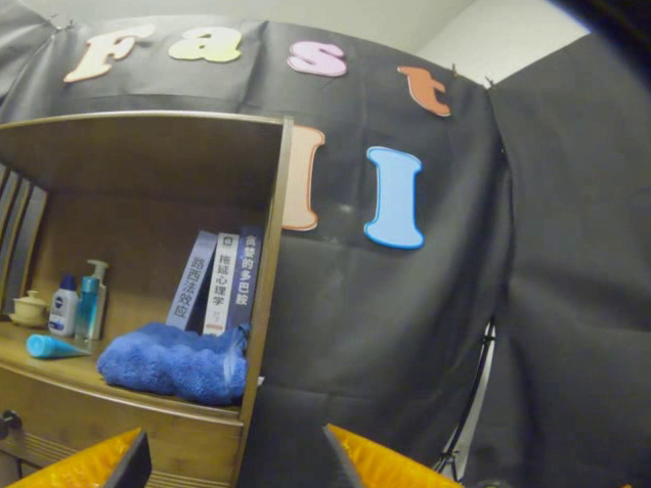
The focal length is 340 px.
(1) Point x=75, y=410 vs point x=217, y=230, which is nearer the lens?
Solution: Point x=75, y=410 is nearer the lens.
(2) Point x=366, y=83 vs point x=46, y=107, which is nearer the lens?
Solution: Point x=46, y=107 is nearer the lens.
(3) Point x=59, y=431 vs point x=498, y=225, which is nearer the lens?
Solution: Point x=59, y=431 is nearer the lens.
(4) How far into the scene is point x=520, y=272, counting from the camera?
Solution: It's 1.023 metres away.
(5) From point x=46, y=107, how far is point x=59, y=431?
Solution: roughly 1.033 metres
